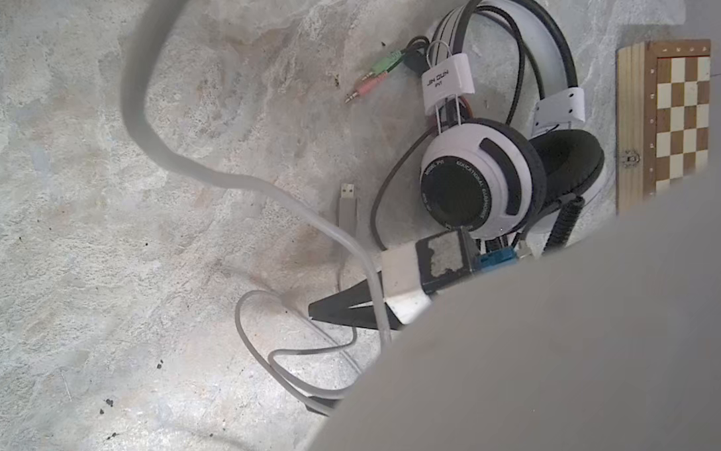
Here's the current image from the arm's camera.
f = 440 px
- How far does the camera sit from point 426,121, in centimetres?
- 47.5 cm
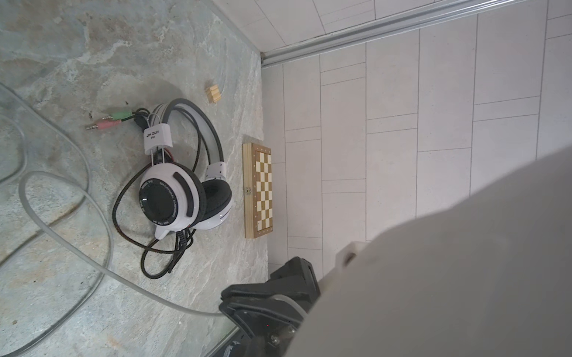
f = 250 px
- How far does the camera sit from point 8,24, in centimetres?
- 25.4 cm
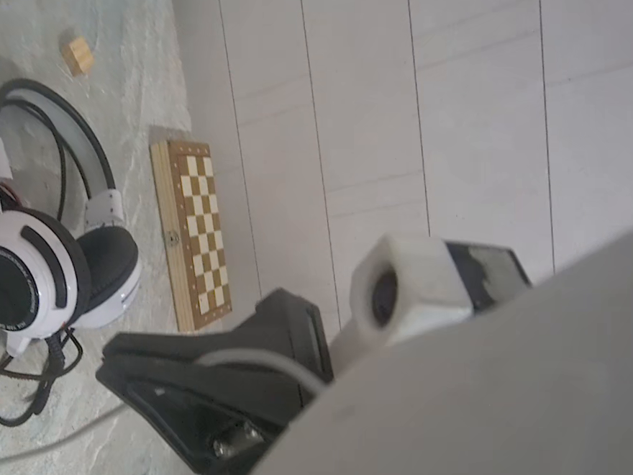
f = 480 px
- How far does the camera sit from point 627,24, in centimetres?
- 71.2 cm
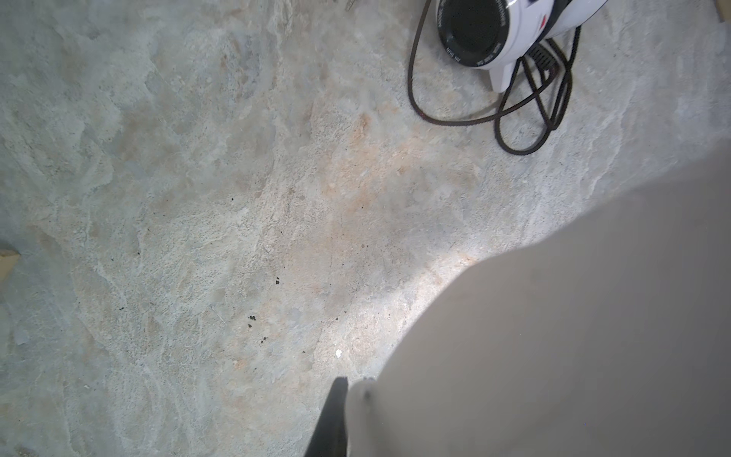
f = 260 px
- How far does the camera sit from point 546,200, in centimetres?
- 29.3 cm
